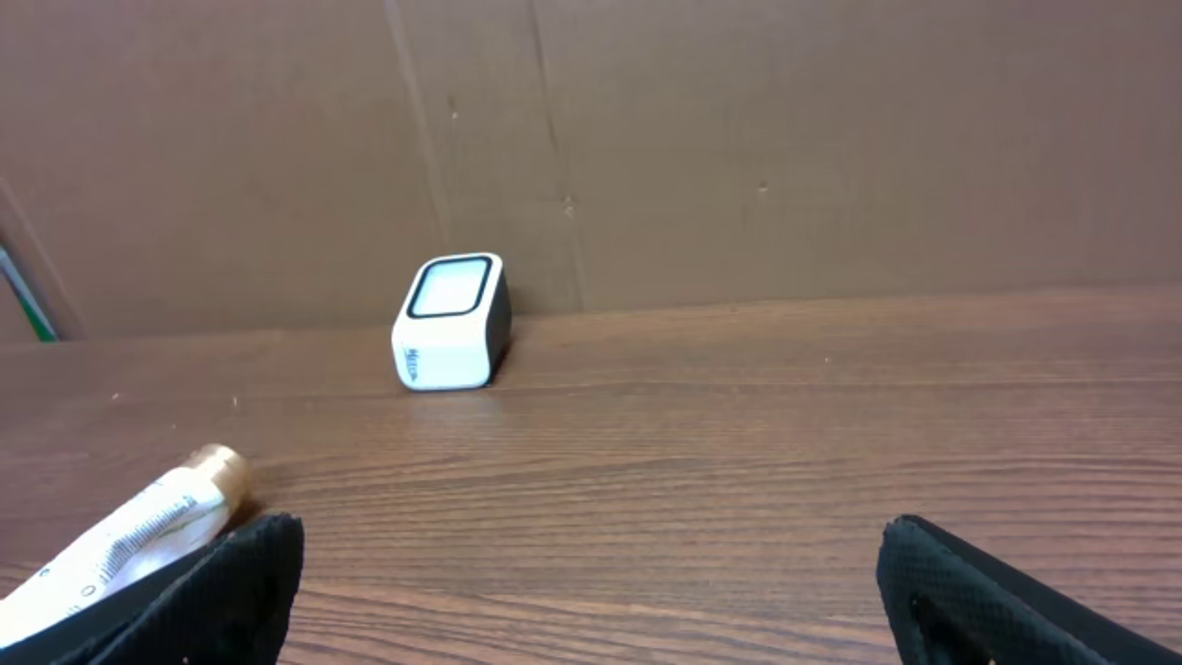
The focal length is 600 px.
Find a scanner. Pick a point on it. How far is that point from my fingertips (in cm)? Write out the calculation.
Where the fingertips would meet: pixel (584, 549), depth ≈ 9.5 cm
Scanner: pixel (453, 322), depth ≈ 52.7 cm
Ahead = object depth - fingertip depth = 52.7 - 9.5 = 43.2 cm
Right of the fingertips ≈ -11.6 cm
Down from the fingertips ≈ -4.1 cm
Distance = √(ahead² + right² + down²) = √(43.2² + (-11.6)² + (-4.1)²) = 44.9 cm
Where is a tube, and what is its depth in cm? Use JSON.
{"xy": [130, 538], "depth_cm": 34.7}
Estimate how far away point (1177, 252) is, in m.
0.511
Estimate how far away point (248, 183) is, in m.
0.702
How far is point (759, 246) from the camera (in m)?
0.593
